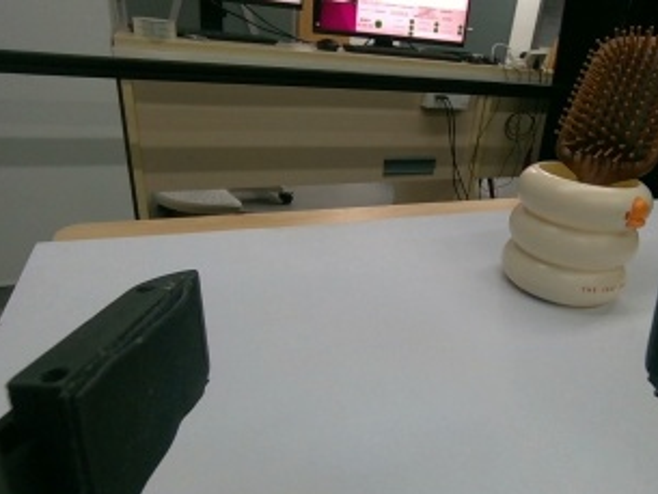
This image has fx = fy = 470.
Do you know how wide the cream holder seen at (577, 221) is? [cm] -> 9.5 centimetres or so.
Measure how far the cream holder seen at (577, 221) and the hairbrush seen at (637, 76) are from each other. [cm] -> Straight line: 12.8 centimetres.
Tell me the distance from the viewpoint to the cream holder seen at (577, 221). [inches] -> Roughly 13.4 inches.
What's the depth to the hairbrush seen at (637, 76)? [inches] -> About 14.2 inches.
